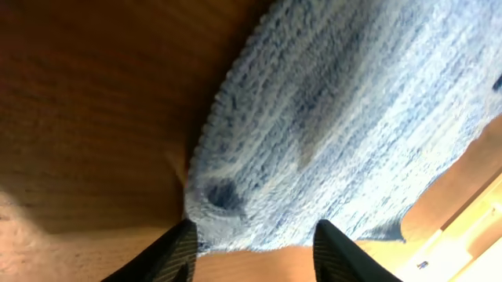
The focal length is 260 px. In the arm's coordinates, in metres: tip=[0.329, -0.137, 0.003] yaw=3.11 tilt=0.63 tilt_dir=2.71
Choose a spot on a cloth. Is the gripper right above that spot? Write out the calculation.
Cloth: pixel (358, 101)
Spot straight below the gripper: (233, 207)
Gap right in the picture ≈ 0.059 m
Gap up in the picture ≈ 0.033 m
Picture right, in the arm's axes = (cos(yaw), sin(yaw)) = (cos(3.11), sin(3.11)) = (-1.000, 0.032)
Picture up, in the arm's axes = (-sin(yaw), cos(yaw)) = (-0.032, -1.000)
Move = gap right · picture right + gap up · picture up = 0.059 · (-1.000, 0.032) + 0.033 · (-0.032, -1.000) = (-0.060, -0.031) m
Target = tip + move = (0.329, -0.137) + (-0.060, -0.031) = (0.269, -0.168) m
Distance to move = √((-0.060)² + (-0.031)²) = 0.068 m
Lined up (within 0.02 m)? 0.068 ≥ 0.02, so no
